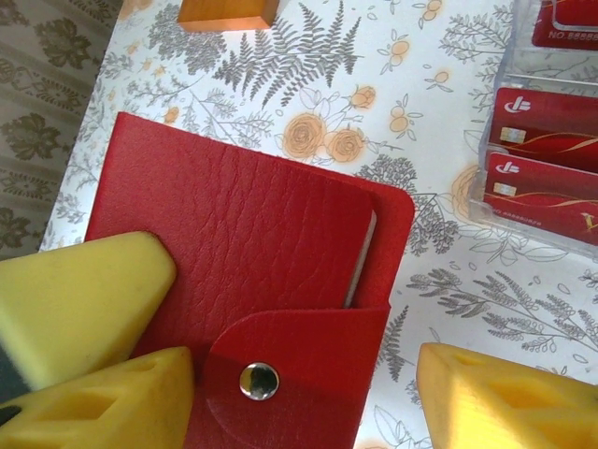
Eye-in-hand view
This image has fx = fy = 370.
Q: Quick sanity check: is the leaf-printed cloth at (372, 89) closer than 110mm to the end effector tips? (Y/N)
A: N
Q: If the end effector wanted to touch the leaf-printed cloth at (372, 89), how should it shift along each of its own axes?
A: Move the gripper 55mm to the right, 47mm up and 228mm forward.
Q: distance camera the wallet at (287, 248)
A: The depth is 92mm.
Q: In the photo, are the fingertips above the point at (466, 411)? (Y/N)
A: Y.
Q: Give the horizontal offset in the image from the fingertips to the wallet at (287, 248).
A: Around 5mm to the left.
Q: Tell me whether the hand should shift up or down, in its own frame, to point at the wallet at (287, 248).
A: In the end effector's frame, pointing straight at the wallet at (287, 248) requires the gripper to move up.
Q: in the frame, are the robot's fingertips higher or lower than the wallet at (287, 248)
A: In the frame, the robot's fingertips appear lower than the wallet at (287, 248).
